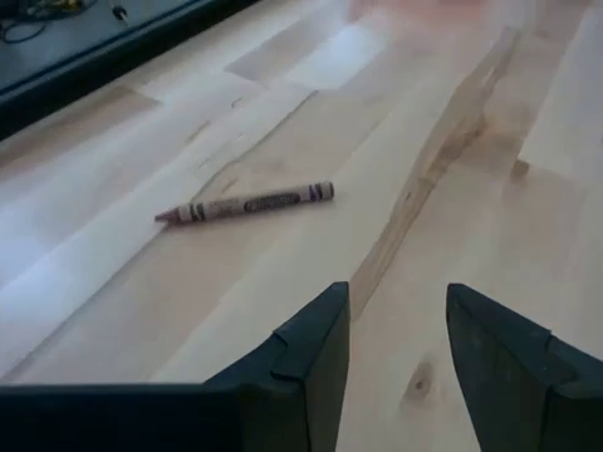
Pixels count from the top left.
Query: From the tips of the fingers, how far forward along the approach axis is the brown crayon, in centimeters?
Result: 10.7 cm.
Query: On which side, left or right, of the fingers is the brown crayon?
Result: Left.
